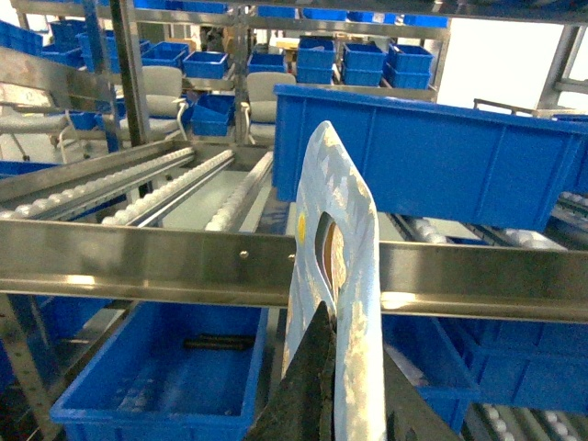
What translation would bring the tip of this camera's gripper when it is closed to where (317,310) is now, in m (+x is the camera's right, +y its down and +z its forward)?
(-0.006, -0.004, -0.013)

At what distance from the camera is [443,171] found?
1.824ft

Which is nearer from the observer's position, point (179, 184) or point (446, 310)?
point (446, 310)

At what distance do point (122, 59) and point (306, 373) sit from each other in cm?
118.2

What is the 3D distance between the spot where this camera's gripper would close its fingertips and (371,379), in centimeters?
3.2

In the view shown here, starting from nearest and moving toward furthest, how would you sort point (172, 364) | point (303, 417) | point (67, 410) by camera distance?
1. point (303, 417)
2. point (67, 410)
3. point (172, 364)

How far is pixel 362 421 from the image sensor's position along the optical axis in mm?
65

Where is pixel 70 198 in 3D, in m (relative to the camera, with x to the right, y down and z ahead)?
(-0.426, -0.057, 0.670)

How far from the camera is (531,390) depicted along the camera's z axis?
2.949ft

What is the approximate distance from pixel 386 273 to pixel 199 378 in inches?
27.74

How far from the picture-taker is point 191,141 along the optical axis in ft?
4.248

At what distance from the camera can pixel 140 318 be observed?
94.8 centimetres

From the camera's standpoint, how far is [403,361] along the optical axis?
1.053m

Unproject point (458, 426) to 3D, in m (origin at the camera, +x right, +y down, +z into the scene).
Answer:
(0.332, 0.422, 0.789)

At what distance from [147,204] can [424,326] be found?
0.785 m

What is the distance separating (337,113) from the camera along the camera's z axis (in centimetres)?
52.4

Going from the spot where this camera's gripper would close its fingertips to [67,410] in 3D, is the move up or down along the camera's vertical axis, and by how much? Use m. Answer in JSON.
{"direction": "down", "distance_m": 0.297}

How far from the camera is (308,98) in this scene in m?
0.515

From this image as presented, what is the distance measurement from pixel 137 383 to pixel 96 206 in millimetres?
462

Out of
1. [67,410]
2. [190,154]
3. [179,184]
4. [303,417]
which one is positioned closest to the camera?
[303,417]

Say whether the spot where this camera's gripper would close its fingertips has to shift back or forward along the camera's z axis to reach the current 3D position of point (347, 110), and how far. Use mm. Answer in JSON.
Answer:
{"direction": "forward", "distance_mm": 421}

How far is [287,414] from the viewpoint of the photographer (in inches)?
2.46

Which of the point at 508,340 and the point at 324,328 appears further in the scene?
the point at 508,340

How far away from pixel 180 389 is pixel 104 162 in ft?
1.945

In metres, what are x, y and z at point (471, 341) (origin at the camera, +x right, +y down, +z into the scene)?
(0.398, 0.264, 0.874)

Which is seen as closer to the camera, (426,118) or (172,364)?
(426,118)

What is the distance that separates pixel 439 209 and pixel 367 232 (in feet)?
1.772
